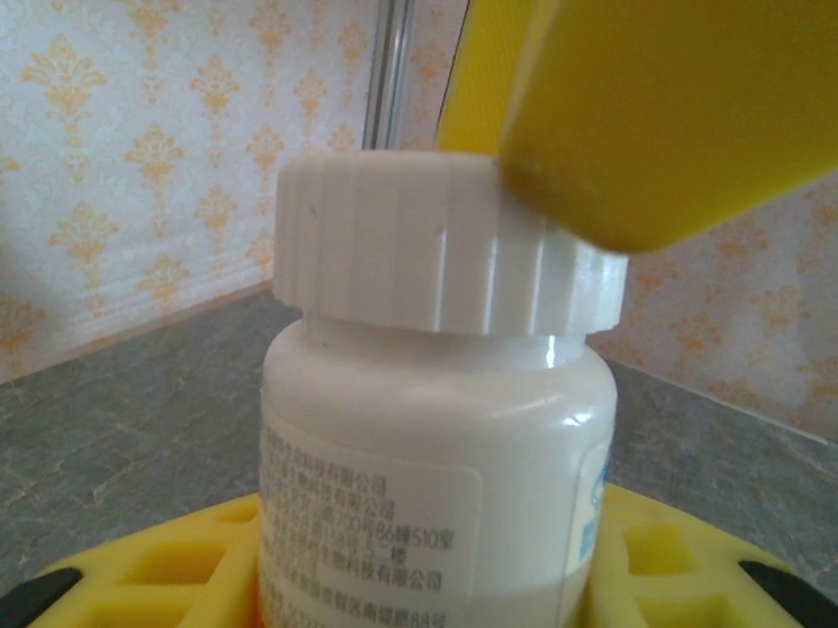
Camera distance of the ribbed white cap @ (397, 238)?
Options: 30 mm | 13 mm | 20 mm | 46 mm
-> 46 mm
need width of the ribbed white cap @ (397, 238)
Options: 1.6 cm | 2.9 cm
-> 1.6 cm
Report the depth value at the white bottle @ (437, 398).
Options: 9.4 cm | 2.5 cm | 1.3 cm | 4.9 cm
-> 4.9 cm
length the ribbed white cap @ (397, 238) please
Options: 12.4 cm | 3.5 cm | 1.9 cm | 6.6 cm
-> 3.5 cm
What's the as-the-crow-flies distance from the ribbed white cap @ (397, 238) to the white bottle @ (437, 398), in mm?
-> 16 mm
